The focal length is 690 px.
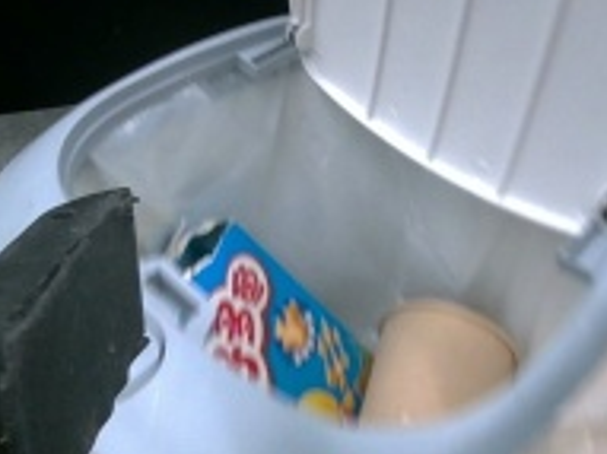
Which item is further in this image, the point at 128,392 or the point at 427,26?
the point at 427,26

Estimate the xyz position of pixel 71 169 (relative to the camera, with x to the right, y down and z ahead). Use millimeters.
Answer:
(-77, -19, 232)

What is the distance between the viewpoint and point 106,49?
1658 millimetres

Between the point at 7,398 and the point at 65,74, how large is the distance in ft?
5.77

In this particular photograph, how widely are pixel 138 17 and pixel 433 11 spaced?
149.5 cm

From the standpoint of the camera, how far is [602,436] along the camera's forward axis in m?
0.18

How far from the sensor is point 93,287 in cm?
7.9

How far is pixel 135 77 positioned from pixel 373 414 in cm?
17.1

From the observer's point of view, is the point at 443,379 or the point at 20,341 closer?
the point at 20,341

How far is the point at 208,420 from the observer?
16.0 cm

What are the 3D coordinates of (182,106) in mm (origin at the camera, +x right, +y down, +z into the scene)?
(-49, -50, 281)

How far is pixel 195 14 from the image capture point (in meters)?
1.63

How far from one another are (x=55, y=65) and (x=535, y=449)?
5.543 feet

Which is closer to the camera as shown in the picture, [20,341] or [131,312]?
[20,341]

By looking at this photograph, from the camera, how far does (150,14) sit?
5.286ft

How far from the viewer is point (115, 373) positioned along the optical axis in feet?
0.28

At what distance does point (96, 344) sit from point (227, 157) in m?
0.24

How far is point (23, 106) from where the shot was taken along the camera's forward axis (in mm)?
1732

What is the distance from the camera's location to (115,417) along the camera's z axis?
6.39 inches

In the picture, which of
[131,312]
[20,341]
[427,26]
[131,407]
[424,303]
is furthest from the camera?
[424,303]

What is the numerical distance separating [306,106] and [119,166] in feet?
0.33

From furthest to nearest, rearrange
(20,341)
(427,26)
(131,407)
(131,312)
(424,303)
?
(424,303) > (427,26) > (131,407) > (131,312) > (20,341)

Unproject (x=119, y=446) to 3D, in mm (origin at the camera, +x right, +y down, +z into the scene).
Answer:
(-41, 48, 159)
